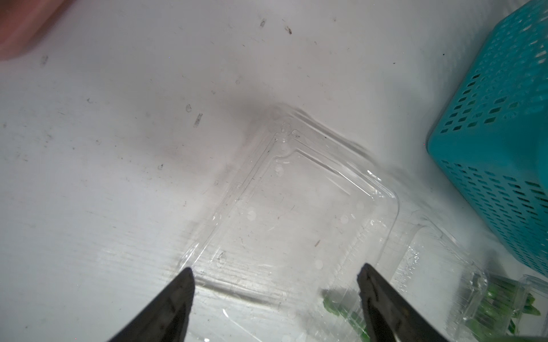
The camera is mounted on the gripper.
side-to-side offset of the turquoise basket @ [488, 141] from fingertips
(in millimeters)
right: 187 mm
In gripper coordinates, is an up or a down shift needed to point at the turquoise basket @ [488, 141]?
up
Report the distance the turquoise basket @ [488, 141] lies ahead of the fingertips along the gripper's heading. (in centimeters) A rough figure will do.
10 cm
